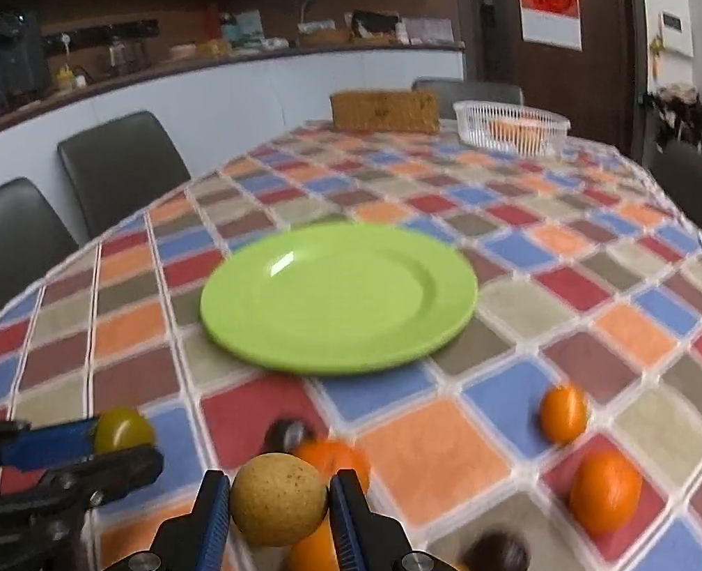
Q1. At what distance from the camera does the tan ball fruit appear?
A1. ~0.103 m

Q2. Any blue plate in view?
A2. no

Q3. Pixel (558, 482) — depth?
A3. ~0.196 m

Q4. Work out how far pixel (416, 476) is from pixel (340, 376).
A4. ~0.089 m

